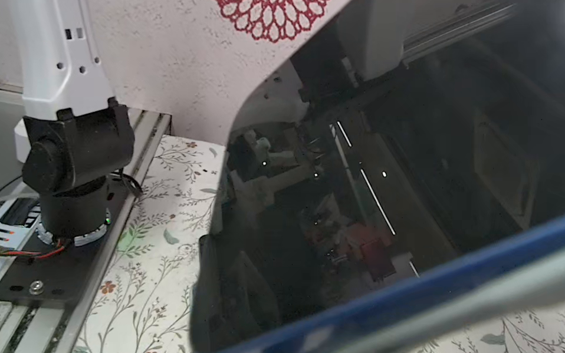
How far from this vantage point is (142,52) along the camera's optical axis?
0.69 m

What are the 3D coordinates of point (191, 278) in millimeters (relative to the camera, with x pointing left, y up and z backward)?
(99, -106, -459)

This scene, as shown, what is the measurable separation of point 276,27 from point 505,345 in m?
0.56

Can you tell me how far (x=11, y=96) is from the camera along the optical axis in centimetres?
67.4

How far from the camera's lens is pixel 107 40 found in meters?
0.68

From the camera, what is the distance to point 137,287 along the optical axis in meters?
0.44

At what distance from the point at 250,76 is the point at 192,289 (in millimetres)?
401

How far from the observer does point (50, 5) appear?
344 mm

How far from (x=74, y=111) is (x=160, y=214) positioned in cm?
18.6

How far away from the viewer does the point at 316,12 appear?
2.177 feet

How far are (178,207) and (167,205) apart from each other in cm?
1.5

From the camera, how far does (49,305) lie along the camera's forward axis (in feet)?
1.30

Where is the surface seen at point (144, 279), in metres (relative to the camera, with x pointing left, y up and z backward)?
(0.146, -0.102, -0.445)

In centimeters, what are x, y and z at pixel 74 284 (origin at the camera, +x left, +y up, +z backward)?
(20.1, -9.8, -41.2)

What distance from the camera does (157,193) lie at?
562 mm

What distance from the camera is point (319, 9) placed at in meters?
0.66

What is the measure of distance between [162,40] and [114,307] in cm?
43.3
